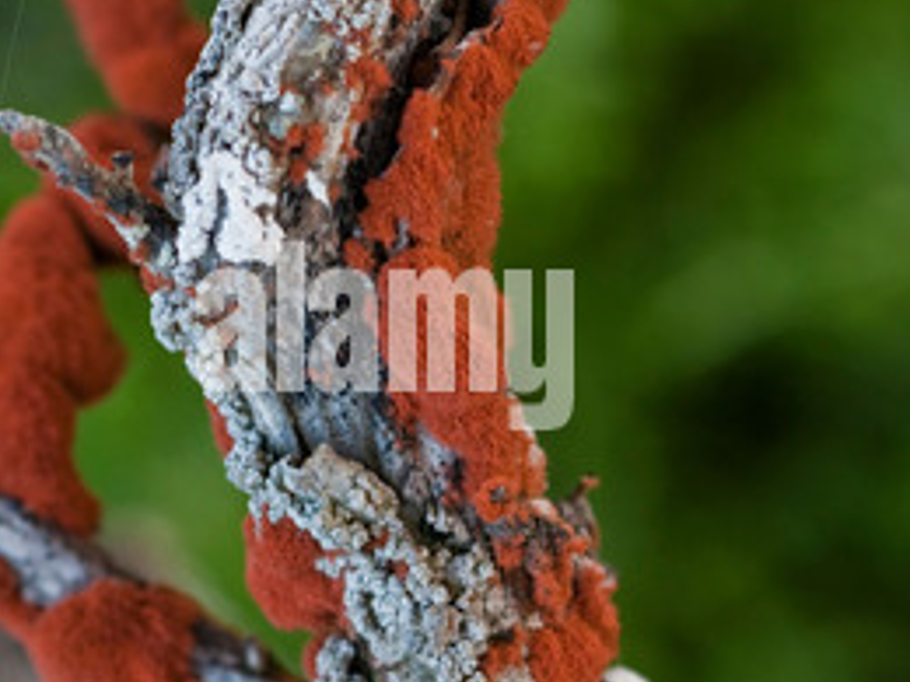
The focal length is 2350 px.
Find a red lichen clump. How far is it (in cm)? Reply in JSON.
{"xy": [40, 358], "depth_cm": 22.0}
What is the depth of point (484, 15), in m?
0.198
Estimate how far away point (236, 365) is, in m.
0.191
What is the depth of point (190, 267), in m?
0.190
